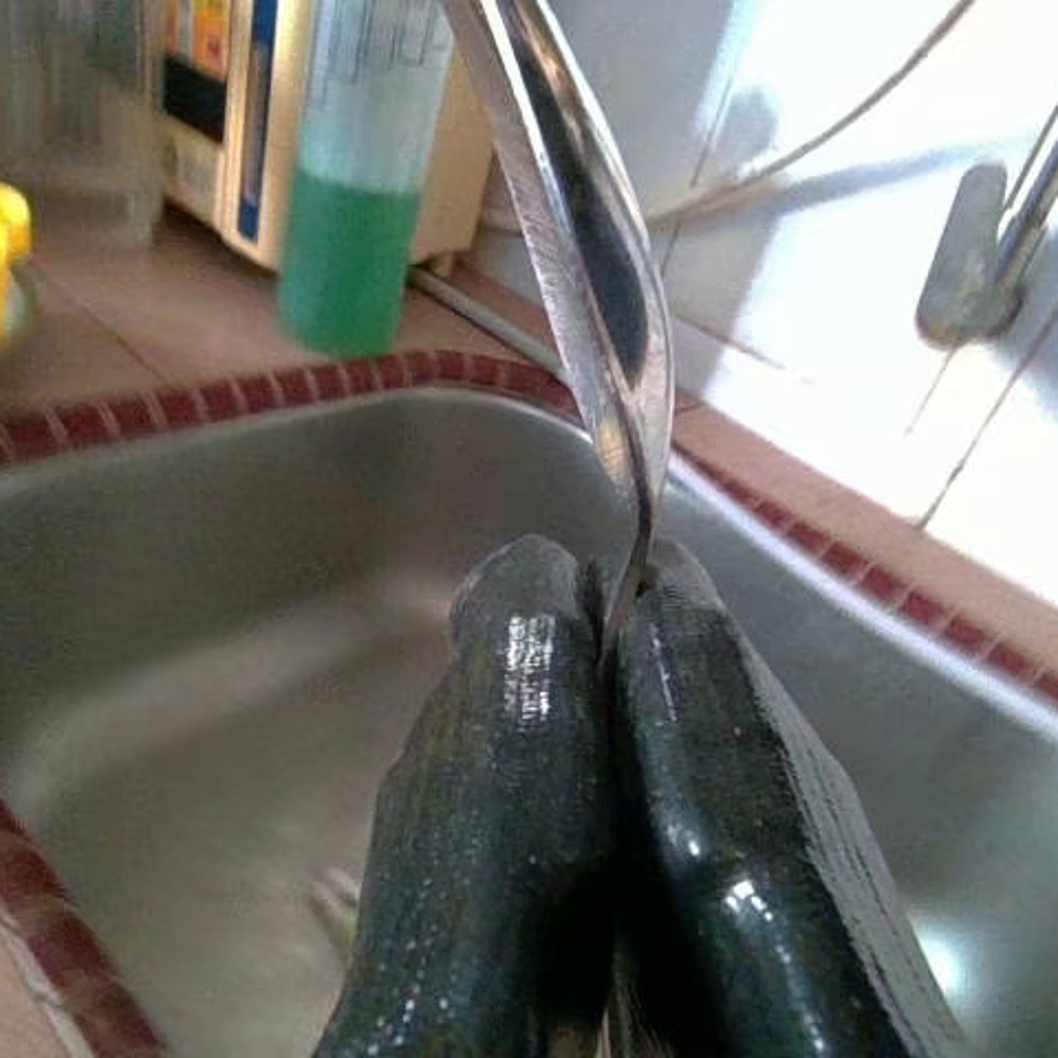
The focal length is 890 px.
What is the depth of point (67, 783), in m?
0.370
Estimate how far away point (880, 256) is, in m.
0.416
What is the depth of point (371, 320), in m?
0.422
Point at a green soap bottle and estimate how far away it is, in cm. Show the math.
Location: (380, 60)
Edges: (295, 165), (419, 182)
Size in the image = √((419 - 295)² + (182 - 165)²) = 125 px
True size ≈ 5.5 cm
Depth = focal length × true size / size in the image = 890 × 5.5 / 125 = 39.2 cm
